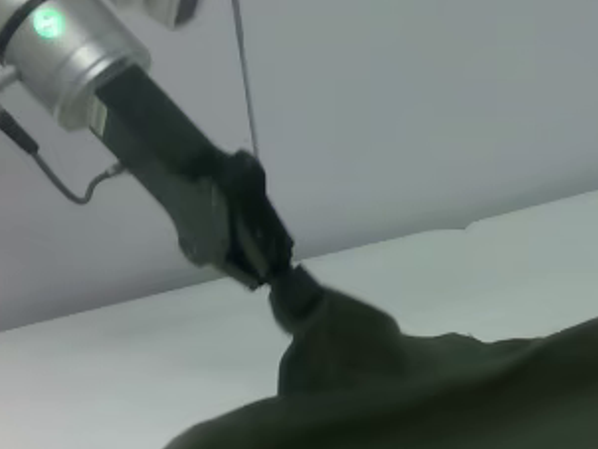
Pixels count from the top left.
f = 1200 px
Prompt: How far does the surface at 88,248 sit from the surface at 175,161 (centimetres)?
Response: around 36.4 centimetres

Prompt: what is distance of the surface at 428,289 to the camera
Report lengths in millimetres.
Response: around 835 millimetres

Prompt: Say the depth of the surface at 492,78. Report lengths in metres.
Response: around 1.036 metres

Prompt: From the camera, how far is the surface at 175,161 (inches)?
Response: around 22.9 inches

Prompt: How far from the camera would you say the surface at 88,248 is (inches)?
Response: around 36.5 inches

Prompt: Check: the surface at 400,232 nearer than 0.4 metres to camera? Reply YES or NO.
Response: NO

